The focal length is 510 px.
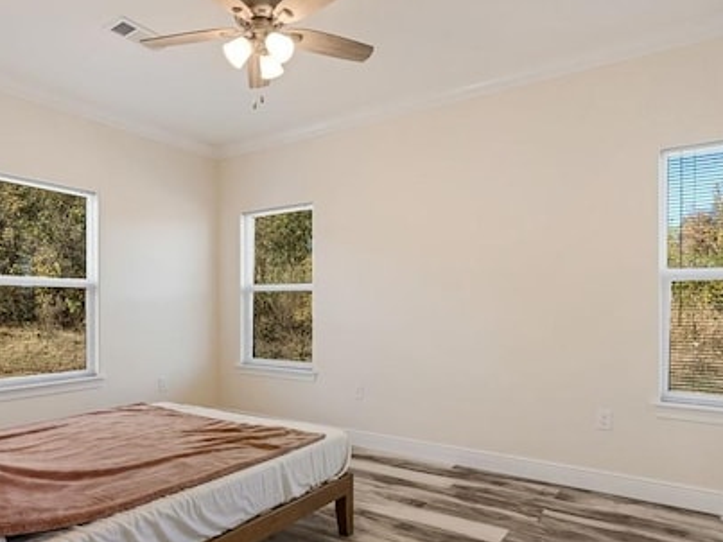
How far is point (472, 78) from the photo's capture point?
3.68 m

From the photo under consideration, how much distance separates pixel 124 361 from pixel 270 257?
1.61 m

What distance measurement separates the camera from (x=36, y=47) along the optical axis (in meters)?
3.05

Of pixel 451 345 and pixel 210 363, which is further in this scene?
pixel 210 363

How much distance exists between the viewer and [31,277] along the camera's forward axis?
356 cm

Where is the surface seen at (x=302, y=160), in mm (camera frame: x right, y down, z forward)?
(-542, -969, 4600)

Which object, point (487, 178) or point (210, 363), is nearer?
point (487, 178)

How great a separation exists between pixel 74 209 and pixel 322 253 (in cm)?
202

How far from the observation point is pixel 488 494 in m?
3.12

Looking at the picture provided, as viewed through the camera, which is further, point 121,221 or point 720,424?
point 121,221

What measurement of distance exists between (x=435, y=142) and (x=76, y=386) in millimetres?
3311

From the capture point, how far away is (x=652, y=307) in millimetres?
3151

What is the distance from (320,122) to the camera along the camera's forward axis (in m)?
4.43

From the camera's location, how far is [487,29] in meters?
3.06

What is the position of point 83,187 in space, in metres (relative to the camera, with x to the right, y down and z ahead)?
(-2.17, -0.64, 3.87)

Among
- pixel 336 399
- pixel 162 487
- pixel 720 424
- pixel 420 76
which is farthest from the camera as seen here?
pixel 336 399

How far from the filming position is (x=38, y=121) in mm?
3604

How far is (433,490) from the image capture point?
316cm

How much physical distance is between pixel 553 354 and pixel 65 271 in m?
3.63

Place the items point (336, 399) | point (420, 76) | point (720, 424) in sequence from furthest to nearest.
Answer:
point (336, 399)
point (420, 76)
point (720, 424)

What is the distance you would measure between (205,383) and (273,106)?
8.66ft

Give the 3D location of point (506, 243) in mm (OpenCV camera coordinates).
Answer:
(994, -180, 3635)

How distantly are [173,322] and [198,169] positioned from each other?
4.89 feet
